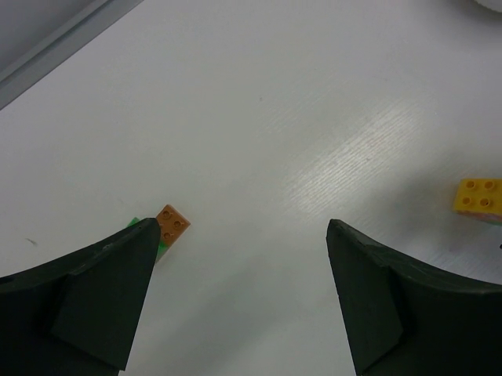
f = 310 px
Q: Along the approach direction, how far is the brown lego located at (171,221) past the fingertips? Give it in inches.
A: 3.9 inches
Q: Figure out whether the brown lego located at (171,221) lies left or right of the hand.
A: Left
